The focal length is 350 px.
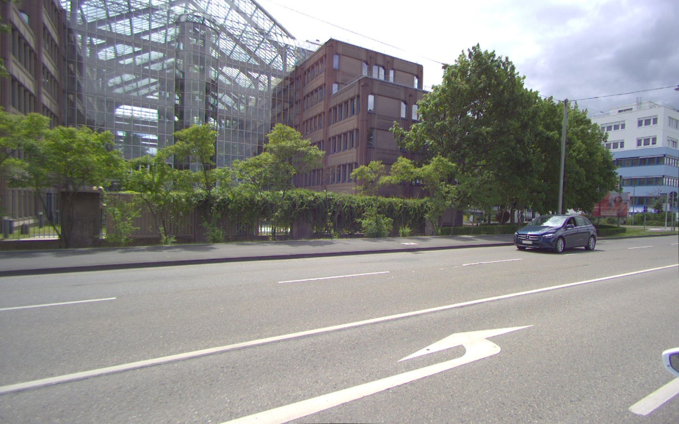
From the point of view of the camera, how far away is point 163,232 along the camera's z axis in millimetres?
15763

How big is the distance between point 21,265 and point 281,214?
10309 mm

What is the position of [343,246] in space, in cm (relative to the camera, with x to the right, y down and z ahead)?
(6, 115, 1293)

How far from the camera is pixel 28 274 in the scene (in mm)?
7712

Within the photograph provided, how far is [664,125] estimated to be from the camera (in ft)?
217

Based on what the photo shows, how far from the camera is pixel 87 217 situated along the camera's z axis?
531 inches

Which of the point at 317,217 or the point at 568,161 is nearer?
the point at 317,217

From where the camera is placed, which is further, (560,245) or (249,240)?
(560,245)

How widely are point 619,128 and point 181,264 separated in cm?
8739

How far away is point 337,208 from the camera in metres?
16.6

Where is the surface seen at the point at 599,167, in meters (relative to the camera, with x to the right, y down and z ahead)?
(24.49, -4.32, 33.15)

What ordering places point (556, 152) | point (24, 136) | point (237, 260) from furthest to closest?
point (556, 152) → point (24, 136) → point (237, 260)

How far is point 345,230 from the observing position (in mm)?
20347

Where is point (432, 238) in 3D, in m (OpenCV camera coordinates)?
(4.34, 1.10, 16.77)

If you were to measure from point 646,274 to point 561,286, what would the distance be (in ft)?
11.7

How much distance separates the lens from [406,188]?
33913mm

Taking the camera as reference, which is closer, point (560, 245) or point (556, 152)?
point (560, 245)

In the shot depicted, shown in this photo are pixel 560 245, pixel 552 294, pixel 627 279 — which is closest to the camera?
pixel 552 294

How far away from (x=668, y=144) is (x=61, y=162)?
9390 centimetres

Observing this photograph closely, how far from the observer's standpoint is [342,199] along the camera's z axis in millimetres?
19037

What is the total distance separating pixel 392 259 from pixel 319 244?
322 centimetres

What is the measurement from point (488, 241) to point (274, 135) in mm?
11170

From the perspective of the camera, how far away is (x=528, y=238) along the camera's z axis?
15.3 metres
